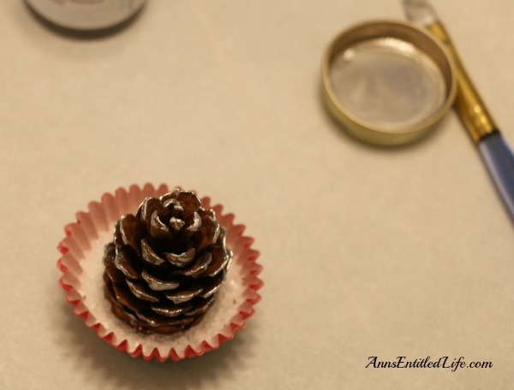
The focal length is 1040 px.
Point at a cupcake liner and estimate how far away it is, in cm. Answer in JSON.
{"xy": [98, 307], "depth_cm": 25.8}
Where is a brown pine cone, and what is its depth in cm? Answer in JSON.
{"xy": [165, 262], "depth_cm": 24.3}
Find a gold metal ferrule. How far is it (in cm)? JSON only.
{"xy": [466, 93], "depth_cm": 30.9}
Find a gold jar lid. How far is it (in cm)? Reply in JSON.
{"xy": [387, 82], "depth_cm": 31.4}
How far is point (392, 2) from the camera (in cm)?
33.1
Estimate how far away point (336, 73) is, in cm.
31.5
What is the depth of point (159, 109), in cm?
30.2
